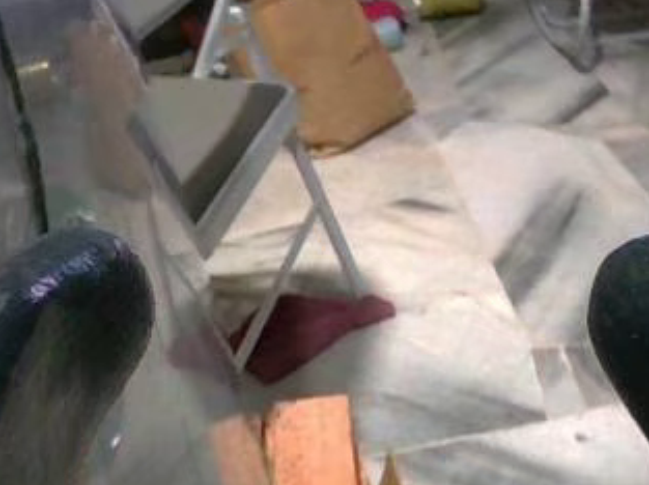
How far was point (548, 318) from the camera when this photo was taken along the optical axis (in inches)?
46.68

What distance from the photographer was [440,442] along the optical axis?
103.4cm

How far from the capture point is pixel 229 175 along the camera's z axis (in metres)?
0.892

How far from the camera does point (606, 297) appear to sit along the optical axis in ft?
0.330

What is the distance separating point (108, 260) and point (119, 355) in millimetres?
11

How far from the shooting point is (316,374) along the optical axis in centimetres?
115.8

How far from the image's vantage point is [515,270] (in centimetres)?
128.2

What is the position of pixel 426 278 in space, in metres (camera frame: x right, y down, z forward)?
(0.153, 0.055, 1.291)

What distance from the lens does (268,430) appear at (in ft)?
2.777

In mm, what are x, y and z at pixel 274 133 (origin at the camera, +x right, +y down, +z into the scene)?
(-59, -127, 989)

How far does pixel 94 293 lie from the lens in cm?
8.9

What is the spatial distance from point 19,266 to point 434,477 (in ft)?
3.173

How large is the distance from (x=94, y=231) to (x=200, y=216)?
29.17 inches

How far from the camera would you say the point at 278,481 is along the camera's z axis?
795mm

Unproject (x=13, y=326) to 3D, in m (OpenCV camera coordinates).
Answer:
(-0.026, 0.007, 0.071)
